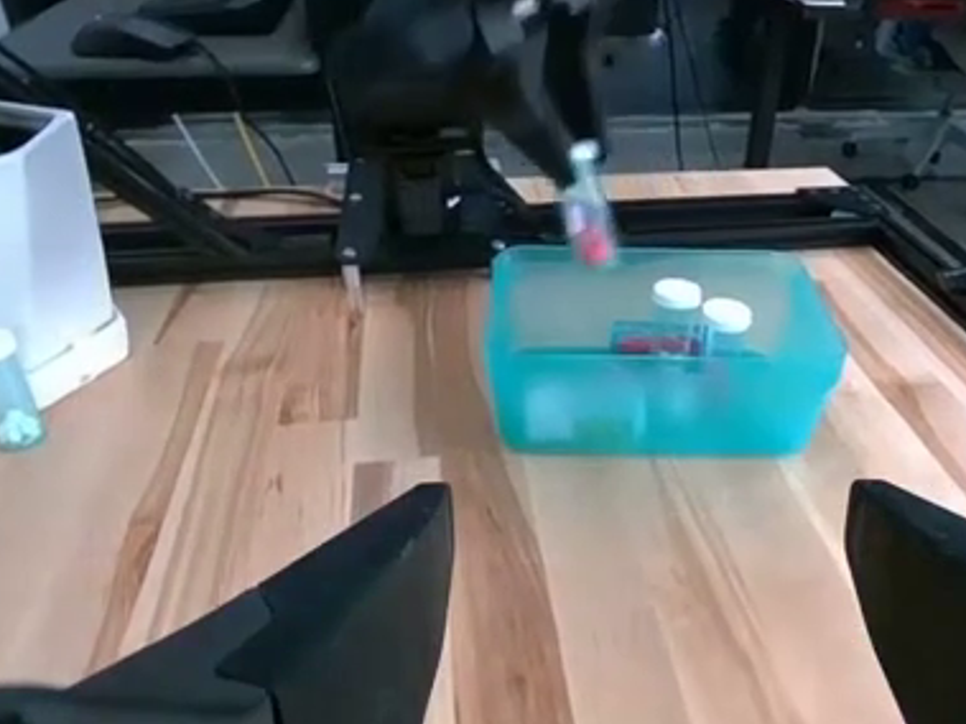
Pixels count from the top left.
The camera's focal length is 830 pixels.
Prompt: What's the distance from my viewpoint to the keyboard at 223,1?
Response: about 0.95 meters

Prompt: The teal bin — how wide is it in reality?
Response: about 0.18 meters

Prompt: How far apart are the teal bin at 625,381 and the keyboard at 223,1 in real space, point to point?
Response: about 0.82 meters

